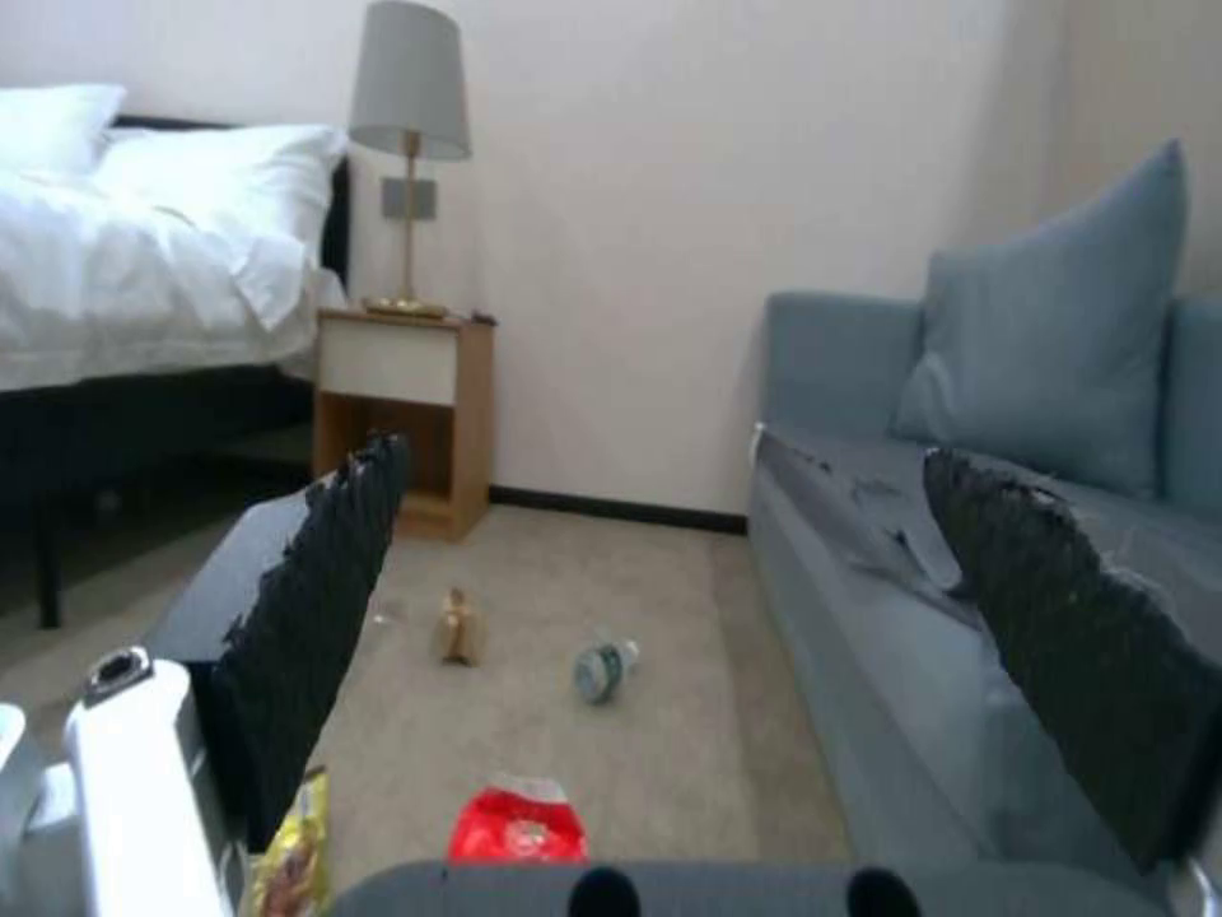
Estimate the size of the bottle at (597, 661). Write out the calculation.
Real span ≈ 8.0 cm
Edges: (583, 652), (621, 679)
Span in pixels = √((621 - 583)² + (679 - 652)²) = 47 px
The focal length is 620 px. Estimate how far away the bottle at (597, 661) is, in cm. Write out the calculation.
Distance = focal length · real span / span in pixels = 620 · 8.0 / 47 = 105.5 cm
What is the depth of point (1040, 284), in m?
1.305
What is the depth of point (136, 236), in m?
1.120
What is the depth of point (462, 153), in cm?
173.9
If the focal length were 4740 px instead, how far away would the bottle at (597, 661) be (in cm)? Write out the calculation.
Distance = focal length · real span / span in pixels = 4740 · 8.0 / 47 = 806.8 cm
